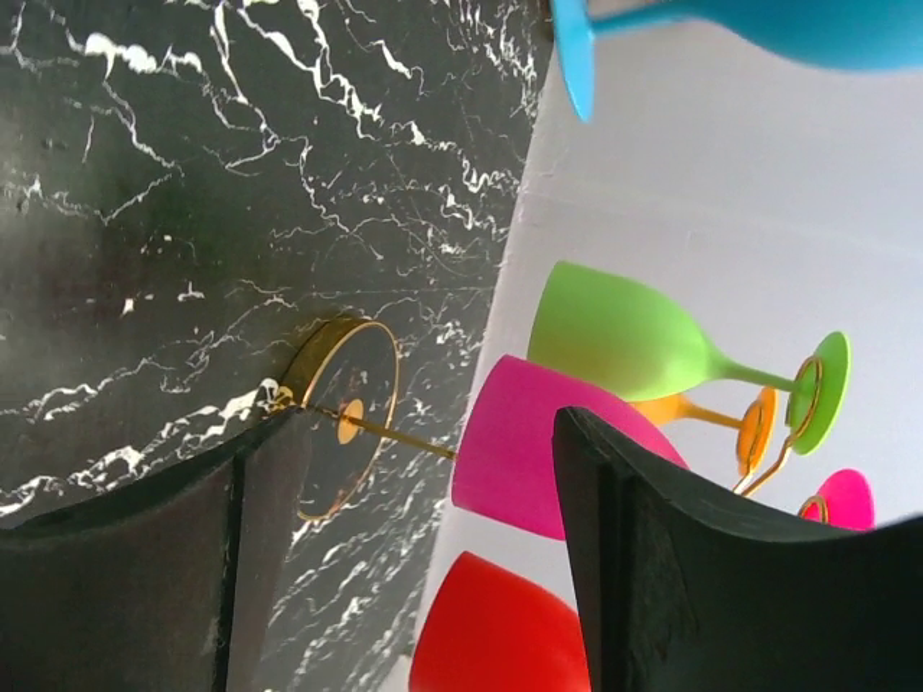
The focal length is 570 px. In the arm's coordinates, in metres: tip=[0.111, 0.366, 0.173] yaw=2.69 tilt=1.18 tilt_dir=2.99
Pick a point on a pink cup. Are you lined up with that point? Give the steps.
Pink cup: pixel (505, 464)
Where the gripper would land, going straight down: (24, 295)
Gap right in the image ~ 0.071 m
Gap up in the image ~ -0.084 m
Image right, in the arm's axes = (cos(yaw), sin(yaw)) = (cos(2.69), sin(2.69)) = (-0.900, 0.436)
Image up, in the arm's axes = (-sin(yaw), cos(yaw)) = (-0.436, -0.900)
Move = gap right * image right + gap up * image up = 0.071 * (-0.900, 0.436) + (-0.084) * (-0.436, -0.900) = (-0.027, 0.107) m
Goal = tip + move = (0.111, 0.366) + (-0.027, 0.107) = (0.084, 0.473) m
Length of the move = sqrt((-0.027)**2 + 0.107**2) = 0.110 m
Lined up (within 0.02 m)? 0.110 >= 0.02, so no
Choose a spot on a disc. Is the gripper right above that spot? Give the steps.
Disc: pixel (343, 371)
Where the gripper would land, going straight down: (24, 295)
Gap right in the image ~ 0.163 m
Gap up in the image ~ -0.140 m
Image right, in the arm's axes = (cos(yaw), sin(yaw)) = (cos(2.69), sin(2.69)) = (-0.900, 0.436)
Image up, in the arm's axes = (-sin(yaw), cos(yaw)) = (-0.436, -0.900)
Move = gap right * image right + gap up * image up = 0.163 * (-0.900, 0.436) + (-0.140) * (-0.436, -0.900) = (-0.086, 0.197) m
Goal = tip + move = (0.111, 0.366) + (-0.086, 0.197) = (0.025, 0.563) m
Length of the move = sqrt((-0.086)**2 + 0.197**2) = 0.215 m
Lined up (within 0.02 m)? 0.215 >= 0.02, so no
